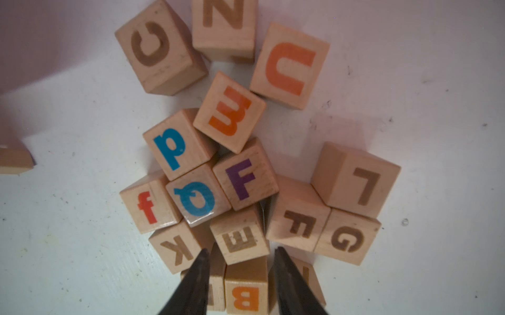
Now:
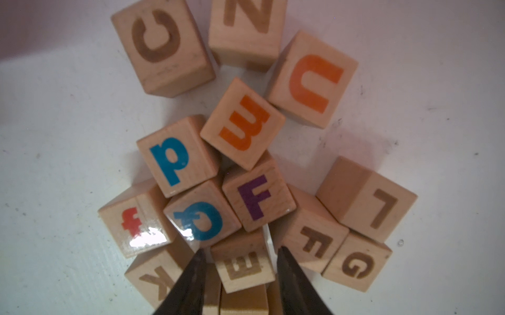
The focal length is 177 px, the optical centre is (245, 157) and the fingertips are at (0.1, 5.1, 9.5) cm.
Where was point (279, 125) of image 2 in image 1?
[261, 110]
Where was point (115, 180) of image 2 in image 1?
[133, 171]
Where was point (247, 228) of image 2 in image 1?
[234, 207]
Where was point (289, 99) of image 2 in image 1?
[267, 86]
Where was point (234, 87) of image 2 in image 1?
[218, 80]
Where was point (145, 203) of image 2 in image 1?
[156, 188]
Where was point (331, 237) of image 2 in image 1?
[314, 217]
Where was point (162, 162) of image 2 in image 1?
[164, 149]
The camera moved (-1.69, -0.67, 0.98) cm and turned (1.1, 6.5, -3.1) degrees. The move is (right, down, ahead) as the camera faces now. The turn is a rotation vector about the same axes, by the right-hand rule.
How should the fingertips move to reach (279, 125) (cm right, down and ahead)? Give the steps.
In image 1: (261, 110)
Lens distortion: small
Without the rotation = (261, 110) rotated by (-1.1, -6.5, 3.1) degrees = (243, 114)
Disparity in x = 243 − 279 = -36 px
Pixels from centre = 243 − 245 = -2 px
Depth = (focal length × move right − pixels from centre × move ahead) / disparity = (177 × (-1.69) − (-2) × 0.98) / (-36) = (-299.13 − (-1.96)) / (-36) = -297.17 / (-36) = 8.3 cm
Right of the camera = (x − centre x) × depth / focal length = (279 − 245) × 8.3 / 177 = 1.6 cm
Down from the camera = (y − centre y) × depth / focal length = (125 − 157) × 8.3 / 177 = -1.5 cm
From the fingertips = (right, down, depth) − fingertips = (1.6, -1.5, 8.3) − (0.1, 5.1, 9.5) = (1.5, -6.6, -1.2) cm
Between the fingers? no
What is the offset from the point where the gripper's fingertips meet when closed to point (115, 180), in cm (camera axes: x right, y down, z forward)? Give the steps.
In image 1: (133, 171)
Lens distortion: small
Without the rotation = (133, 171) rotated by (-1.1, -6.5, 3.1) degrees = (102, 169)
Disparity in x = 102 − 115 = -13 px
Pixels from centre = 102 − 245 = -143 px
Depth = (focal length × move right − pixels from centre × move ahead) / disparity = (177 × (-1.69) − (-143) × 0.98) / (-13) = (-299.13 − (-140.14)) / (-13) = -158.99 / (-13) = 12.2 cm
Right of the camera = (x − centre x) × depth / focal length = (115 − 245) × 12.2 / 177 = -9.0 cm
Down from the camera = (y − centre y) × depth / focal length = (180 − 157) × 12.2 / 177 = 1.6 cm
From the fingertips = (right, down, depth) − fingertips = (-9.0, 1.6, 12.2) − (0.1, 5.1, 9.5) = (-9.1, -3.5, 2.7) cm
Between the fingers? no
